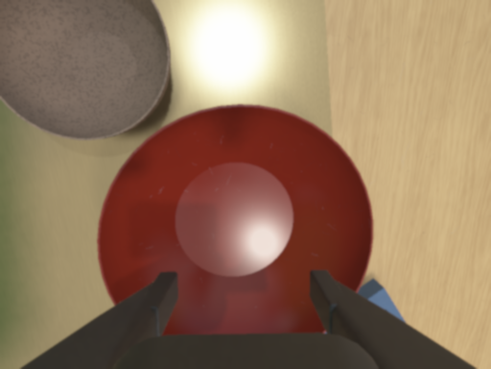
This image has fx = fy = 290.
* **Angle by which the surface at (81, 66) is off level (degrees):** 0 degrees
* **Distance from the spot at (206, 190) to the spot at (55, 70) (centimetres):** 16cm
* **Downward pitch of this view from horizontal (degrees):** 77 degrees
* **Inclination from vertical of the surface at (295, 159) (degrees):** 42 degrees
